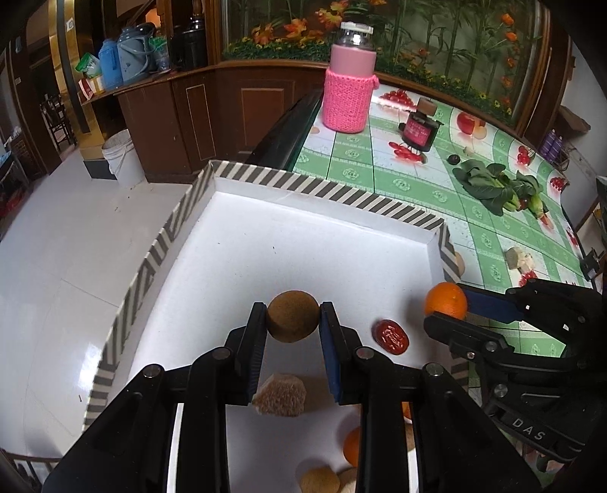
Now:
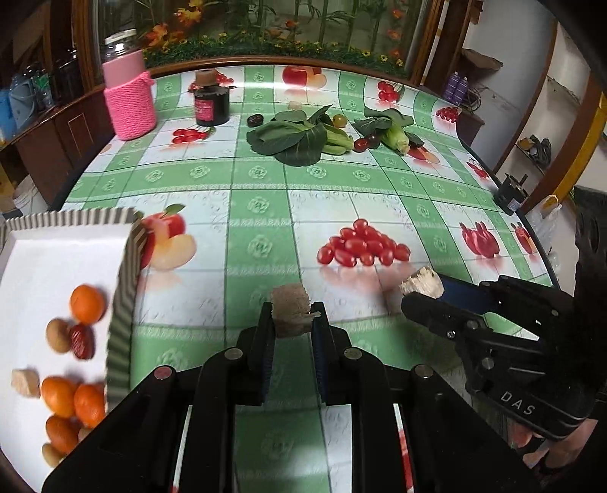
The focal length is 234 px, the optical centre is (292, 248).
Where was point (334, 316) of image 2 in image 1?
[527, 326]
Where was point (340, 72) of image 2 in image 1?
[497, 130]
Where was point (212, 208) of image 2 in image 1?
[462, 234]
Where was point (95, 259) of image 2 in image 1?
[385, 251]
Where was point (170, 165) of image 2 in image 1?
[410, 179]
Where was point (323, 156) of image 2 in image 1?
[503, 209]
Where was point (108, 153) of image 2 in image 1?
[322, 137]
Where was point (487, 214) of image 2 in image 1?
[577, 277]
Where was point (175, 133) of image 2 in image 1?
[390, 144]
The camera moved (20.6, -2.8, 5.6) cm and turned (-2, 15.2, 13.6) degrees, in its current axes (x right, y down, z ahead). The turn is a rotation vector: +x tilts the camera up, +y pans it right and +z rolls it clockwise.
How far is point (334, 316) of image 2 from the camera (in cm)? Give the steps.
Match in image 1: (527, 326)
Lens distortion: too large to triangulate
Depth ≈ 16.8 cm
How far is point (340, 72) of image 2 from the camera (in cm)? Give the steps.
Match in image 1: (497, 130)
Lens distortion: too large to triangulate
Depth ≈ 37.7 cm
